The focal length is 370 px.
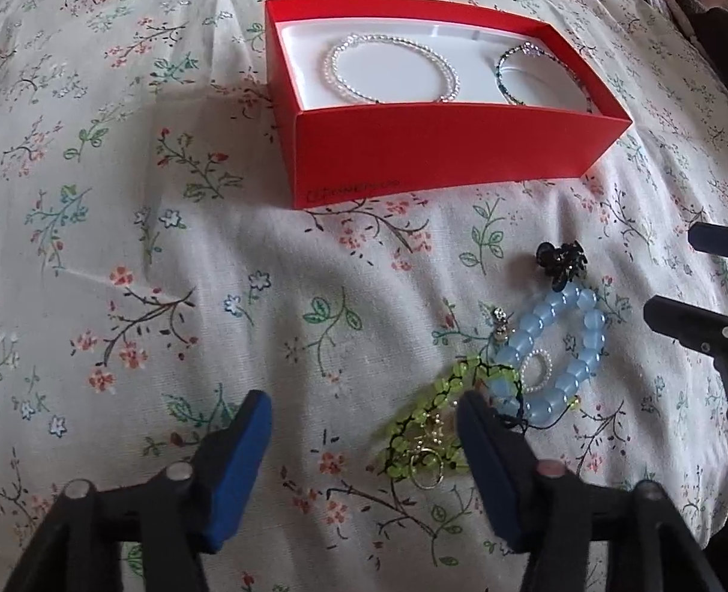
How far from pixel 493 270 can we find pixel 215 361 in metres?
0.125

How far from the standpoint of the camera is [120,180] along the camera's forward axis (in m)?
0.139

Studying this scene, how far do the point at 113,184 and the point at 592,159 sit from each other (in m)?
0.255

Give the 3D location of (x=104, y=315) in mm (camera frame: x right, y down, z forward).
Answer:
(-105, 7, 123)

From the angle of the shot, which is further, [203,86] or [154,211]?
[203,86]

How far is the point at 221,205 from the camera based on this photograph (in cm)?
14.6

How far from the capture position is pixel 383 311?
14.6cm

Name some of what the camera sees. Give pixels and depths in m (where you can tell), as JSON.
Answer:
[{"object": "red box", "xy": [437, 149], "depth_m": 0.139}, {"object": "green bead bracelet", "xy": [426, 425]}, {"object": "pearl bracelet", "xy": [390, 68]}, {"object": "dark bead bracelet", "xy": [533, 77]}, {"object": "blue bead bracelet", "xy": [557, 353]}]

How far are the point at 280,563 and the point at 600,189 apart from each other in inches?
10.14

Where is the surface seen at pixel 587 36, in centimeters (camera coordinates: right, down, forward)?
(23.6, -27.6, 26.4)

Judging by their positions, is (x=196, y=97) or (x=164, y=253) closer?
(x=164, y=253)

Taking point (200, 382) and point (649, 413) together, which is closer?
point (200, 382)

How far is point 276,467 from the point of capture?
122mm

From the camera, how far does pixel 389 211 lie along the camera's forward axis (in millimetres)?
157

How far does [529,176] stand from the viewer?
7.05 inches

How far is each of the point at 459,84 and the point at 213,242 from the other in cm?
13.4

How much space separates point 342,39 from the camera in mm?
146

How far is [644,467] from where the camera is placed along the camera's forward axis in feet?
0.450
